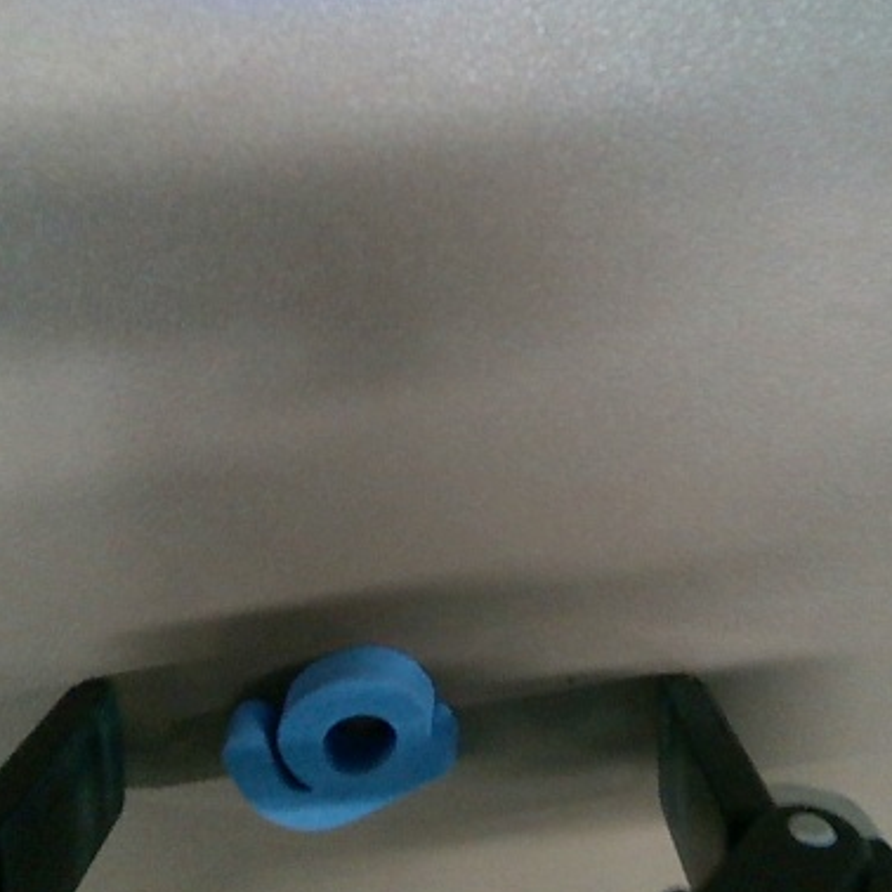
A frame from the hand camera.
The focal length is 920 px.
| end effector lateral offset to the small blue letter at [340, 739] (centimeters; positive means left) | +0.6 |
